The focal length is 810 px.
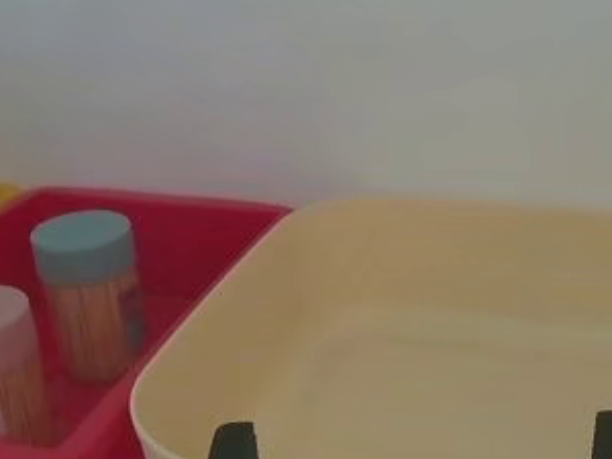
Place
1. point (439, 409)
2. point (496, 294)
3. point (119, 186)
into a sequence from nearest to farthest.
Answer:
point (439, 409)
point (496, 294)
point (119, 186)

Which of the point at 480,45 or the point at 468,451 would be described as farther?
the point at 480,45

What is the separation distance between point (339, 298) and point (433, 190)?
0.085m

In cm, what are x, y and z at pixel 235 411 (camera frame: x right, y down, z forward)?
(-3.3, 8.7, 38.7)

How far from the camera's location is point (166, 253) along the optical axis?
50.9 centimetres

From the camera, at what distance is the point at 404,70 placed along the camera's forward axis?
44.7 centimetres

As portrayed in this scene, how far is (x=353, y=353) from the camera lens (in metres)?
0.455

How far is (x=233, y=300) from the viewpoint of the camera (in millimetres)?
385

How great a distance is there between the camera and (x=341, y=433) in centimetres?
39.2

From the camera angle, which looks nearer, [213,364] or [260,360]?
[213,364]

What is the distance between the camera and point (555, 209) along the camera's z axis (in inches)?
17.30

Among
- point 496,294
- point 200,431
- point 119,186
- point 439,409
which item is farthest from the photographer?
point 119,186

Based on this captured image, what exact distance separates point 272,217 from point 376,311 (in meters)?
0.084

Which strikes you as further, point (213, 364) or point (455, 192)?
point (455, 192)

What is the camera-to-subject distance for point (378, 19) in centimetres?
44.1

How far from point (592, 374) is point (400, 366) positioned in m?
0.105

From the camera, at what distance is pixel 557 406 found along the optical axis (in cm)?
40.0

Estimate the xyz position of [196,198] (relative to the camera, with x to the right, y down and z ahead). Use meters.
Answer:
(-0.065, -0.018, 0.501)

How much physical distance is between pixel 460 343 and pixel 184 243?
17.7cm

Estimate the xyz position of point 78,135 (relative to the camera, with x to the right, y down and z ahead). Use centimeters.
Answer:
(-14.3, -5.9, 53.0)

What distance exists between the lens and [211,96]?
1.610 ft

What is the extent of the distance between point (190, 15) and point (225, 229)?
0.409 ft

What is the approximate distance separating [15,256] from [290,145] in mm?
178
